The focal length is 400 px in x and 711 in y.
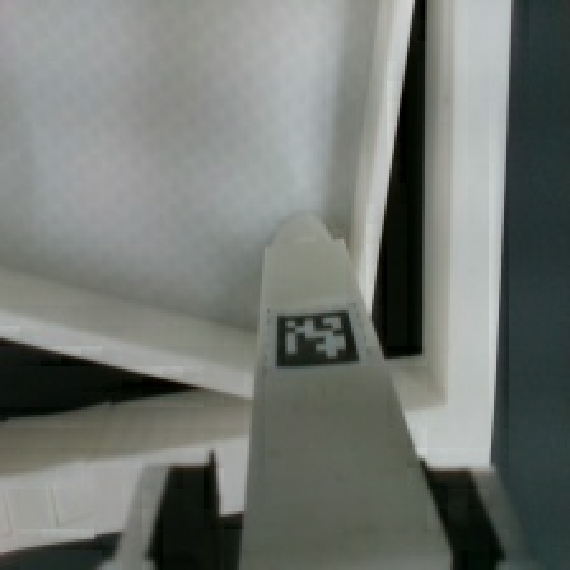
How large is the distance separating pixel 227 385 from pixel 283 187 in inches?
2.13

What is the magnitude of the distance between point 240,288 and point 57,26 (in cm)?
9.6

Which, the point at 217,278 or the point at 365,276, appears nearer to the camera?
the point at 365,276

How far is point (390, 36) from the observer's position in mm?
147

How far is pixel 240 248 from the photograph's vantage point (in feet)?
0.595

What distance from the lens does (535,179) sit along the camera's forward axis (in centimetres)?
18.3

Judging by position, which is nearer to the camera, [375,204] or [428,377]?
[375,204]

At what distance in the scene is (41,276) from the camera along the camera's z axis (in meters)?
0.181

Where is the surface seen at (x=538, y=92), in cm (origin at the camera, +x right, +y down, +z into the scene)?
(10.9, -4.6, 17.7)

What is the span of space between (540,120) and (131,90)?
0.585ft

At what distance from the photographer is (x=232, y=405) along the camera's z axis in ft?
0.604

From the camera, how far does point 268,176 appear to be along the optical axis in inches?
6.94

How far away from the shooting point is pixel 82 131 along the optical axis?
0.562 feet

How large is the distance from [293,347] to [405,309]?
0.117m

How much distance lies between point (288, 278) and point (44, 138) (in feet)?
0.407

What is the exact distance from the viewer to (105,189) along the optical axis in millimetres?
175

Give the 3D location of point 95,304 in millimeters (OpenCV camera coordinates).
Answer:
(-85, 6, 178)

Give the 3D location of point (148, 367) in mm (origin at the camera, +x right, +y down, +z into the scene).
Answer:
(-58, 20, 165)

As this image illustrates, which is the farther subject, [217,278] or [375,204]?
[217,278]

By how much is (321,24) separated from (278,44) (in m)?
0.018

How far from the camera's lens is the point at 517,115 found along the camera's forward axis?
17.8 cm
